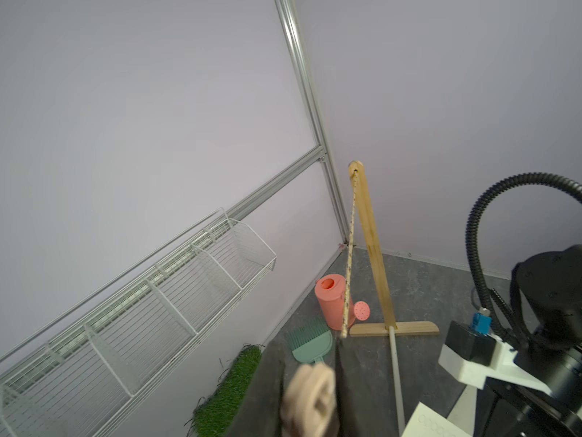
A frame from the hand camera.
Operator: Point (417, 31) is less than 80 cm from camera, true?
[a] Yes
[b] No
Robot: [a] Yes
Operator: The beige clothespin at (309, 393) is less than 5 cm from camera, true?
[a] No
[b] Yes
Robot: [a] No
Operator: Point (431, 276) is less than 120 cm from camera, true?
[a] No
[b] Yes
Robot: [b] Yes
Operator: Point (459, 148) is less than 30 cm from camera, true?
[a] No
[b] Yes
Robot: [a] No
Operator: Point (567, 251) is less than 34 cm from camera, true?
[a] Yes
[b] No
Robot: [a] Yes
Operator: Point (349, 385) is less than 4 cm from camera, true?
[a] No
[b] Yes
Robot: [a] No
